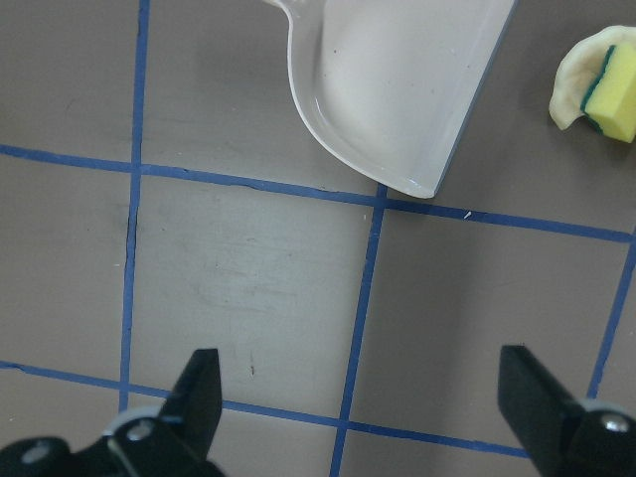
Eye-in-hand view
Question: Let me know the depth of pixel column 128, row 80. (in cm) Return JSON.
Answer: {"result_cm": 43.3}

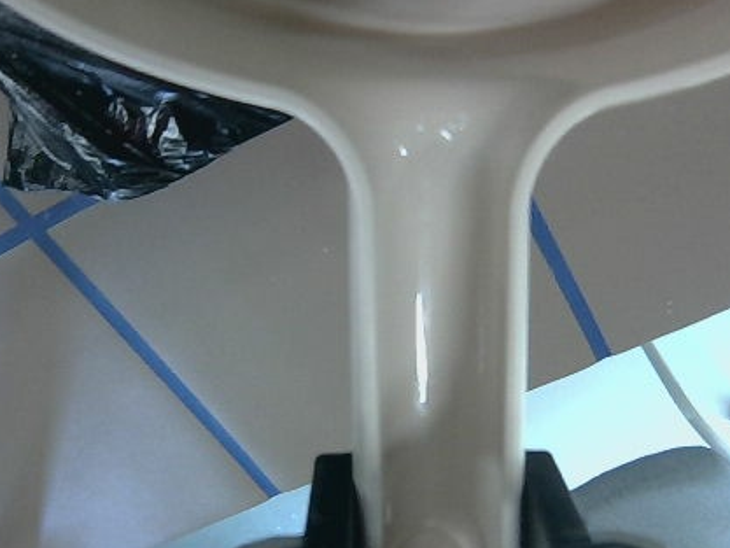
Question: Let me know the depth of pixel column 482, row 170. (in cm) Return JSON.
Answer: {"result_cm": 14.4}

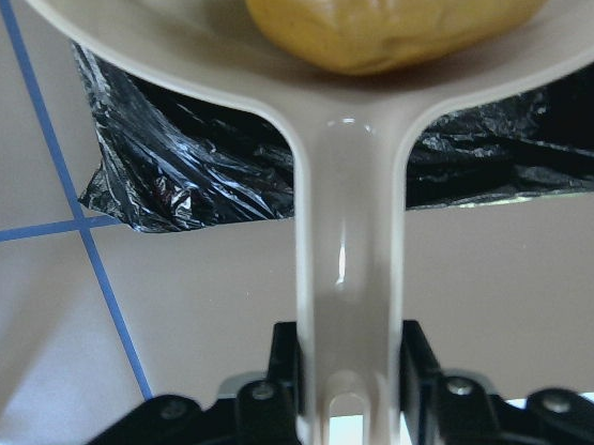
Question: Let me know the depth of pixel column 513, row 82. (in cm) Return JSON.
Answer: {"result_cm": 14.2}

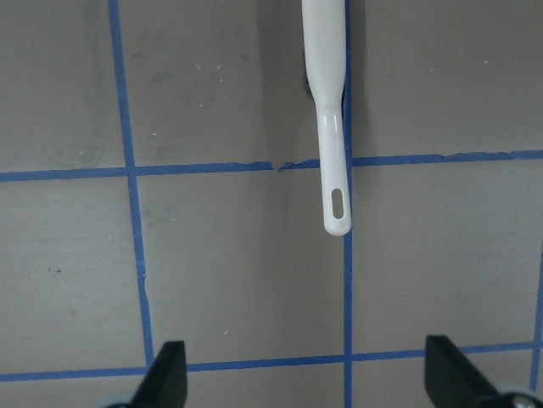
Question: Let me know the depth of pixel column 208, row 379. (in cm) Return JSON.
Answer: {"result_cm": 47.7}

